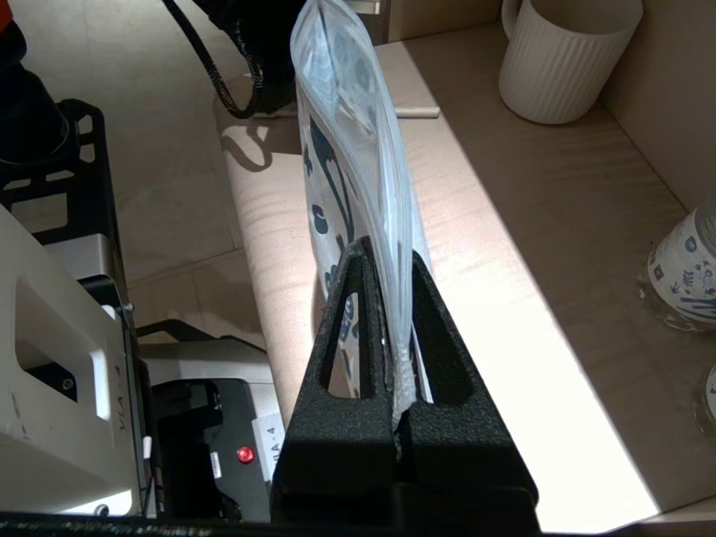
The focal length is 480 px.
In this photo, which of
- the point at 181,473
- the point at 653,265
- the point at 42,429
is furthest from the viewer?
the point at 181,473

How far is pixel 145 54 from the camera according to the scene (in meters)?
1.683

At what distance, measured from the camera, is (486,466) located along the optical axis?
74 mm

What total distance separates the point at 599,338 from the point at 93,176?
0.557m

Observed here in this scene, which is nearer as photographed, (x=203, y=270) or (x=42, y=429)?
(x=42, y=429)

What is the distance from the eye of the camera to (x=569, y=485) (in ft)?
1.022

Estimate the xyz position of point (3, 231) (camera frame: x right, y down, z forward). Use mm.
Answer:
(-217, -23, 285)

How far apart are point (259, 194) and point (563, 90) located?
283mm

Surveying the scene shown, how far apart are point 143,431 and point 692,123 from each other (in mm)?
554

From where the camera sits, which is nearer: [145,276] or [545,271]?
[545,271]

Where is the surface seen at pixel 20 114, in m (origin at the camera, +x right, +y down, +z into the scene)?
(-0.364, -0.166, 0.502)

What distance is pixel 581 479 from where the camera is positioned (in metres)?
0.314

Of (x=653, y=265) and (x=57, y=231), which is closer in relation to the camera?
(x=653, y=265)

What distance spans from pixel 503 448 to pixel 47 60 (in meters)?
2.134

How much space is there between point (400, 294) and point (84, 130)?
63.7 centimetres

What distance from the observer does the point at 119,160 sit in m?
1.439

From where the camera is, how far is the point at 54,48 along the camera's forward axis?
172.8cm

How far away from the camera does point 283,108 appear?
17.78 inches

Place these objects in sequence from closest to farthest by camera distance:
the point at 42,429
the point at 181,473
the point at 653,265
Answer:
the point at 42,429
the point at 653,265
the point at 181,473

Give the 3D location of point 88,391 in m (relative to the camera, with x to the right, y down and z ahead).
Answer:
(-0.235, 0.108, 0.410)

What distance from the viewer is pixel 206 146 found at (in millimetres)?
1454

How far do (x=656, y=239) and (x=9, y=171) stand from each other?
676 mm

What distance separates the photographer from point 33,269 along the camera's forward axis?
1.037ft
